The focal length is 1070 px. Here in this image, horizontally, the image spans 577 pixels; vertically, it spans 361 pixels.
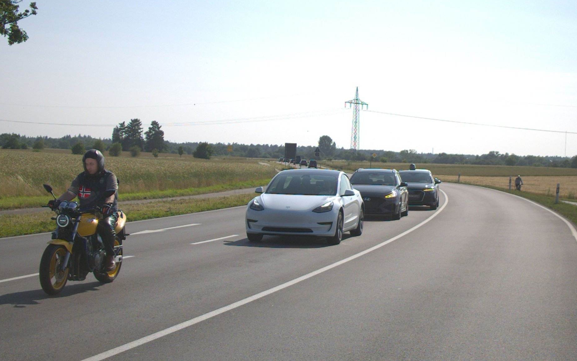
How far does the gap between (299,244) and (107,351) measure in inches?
468

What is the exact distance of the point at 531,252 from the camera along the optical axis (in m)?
20.1

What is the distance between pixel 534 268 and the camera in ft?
55.3

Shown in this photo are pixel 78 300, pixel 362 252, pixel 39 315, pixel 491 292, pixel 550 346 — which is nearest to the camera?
pixel 550 346

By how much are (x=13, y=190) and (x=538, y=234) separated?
2210 cm

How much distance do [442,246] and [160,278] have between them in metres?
8.25

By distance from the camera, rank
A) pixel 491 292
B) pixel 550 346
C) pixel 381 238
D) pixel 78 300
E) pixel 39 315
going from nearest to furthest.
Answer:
pixel 550 346 → pixel 39 315 → pixel 78 300 → pixel 491 292 → pixel 381 238

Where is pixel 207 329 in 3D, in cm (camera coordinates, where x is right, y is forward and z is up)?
(-74, 986, -136)

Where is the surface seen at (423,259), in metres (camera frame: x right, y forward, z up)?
(2.24, 17.76, -1.30)

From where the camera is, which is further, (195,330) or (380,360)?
(195,330)

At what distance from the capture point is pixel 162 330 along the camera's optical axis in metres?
9.69

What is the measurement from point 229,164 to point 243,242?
2016 inches

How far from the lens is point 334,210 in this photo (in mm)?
20742

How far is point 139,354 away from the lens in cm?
843

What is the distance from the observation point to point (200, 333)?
375 inches

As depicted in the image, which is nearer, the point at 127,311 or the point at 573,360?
the point at 573,360

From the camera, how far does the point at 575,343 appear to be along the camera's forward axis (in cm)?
965

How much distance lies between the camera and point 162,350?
28.5 feet

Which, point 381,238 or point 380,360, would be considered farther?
point 381,238

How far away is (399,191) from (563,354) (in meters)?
21.9

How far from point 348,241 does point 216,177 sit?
4610cm

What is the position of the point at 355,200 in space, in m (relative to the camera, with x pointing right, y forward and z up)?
(1.35, 21.80, -0.41)

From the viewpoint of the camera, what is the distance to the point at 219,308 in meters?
11.3
